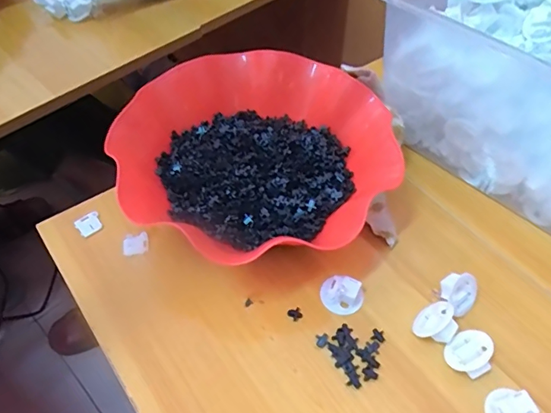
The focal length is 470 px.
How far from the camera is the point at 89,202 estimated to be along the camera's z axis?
15.65 inches

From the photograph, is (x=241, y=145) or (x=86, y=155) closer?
(x=241, y=145)

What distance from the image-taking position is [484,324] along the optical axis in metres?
0.35

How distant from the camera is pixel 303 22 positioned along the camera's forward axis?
0.71 metres

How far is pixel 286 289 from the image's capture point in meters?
0.36

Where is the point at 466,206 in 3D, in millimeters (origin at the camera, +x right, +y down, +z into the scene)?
(169, 0, 415)

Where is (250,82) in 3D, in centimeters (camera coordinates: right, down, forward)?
(-2.3, -11.5, 43.6)

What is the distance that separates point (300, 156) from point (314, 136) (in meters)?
0.02

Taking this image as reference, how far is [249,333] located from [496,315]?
185mm

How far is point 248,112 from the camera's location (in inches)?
17.22

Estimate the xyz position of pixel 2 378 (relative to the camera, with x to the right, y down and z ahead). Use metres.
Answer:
(-0.438, 0.275, 0.747)

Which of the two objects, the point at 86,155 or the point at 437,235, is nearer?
the point at 437,235

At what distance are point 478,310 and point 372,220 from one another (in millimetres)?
104

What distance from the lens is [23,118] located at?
0.46m

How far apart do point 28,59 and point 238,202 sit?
354 millimetres

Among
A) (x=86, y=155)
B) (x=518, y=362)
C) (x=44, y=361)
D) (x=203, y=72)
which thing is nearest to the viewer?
(x=518, y=362)

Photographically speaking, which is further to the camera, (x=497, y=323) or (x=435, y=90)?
(x=435, y=90)

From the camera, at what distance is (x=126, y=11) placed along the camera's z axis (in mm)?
557

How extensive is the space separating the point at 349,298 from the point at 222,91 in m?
0.23

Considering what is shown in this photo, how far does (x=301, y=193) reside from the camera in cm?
39.4

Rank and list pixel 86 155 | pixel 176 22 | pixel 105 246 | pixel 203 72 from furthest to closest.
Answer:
pixel 86 155 → pixel 176 22 → pixel 203 72 → pixel 105 246

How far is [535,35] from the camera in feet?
1.36

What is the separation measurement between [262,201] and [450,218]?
6.49 inches
